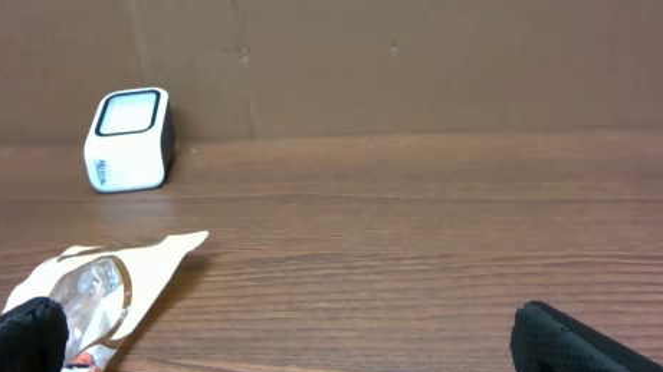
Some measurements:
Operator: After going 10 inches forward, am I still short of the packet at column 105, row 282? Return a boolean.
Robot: False
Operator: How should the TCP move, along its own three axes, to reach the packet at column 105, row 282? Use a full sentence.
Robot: Using the gripper's own axes, the move from the fingertips to the packet at column 105, row 282 is 5.4 inches left, 6.2 inches down and 7.7 inches forward.
